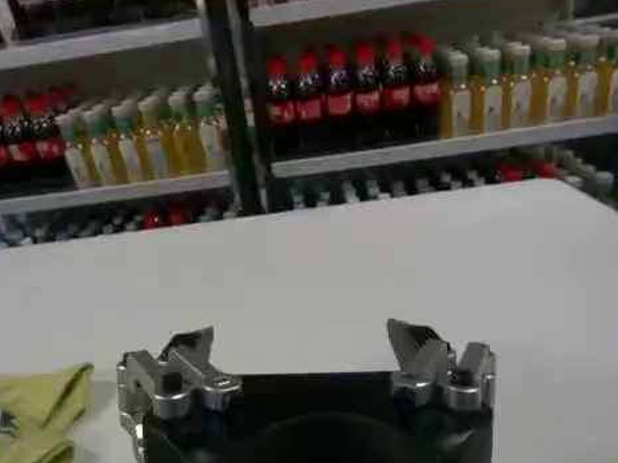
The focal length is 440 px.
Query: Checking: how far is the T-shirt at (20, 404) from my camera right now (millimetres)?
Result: 325 mm
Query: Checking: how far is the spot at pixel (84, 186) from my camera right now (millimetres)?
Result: 1135 mm
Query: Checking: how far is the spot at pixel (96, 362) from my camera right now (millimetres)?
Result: 380 mm
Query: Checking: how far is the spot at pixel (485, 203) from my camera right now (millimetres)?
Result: 588 mm
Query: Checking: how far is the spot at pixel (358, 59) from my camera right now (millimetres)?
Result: 1057 mm
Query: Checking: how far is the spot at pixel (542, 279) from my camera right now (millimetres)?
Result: 417 mm
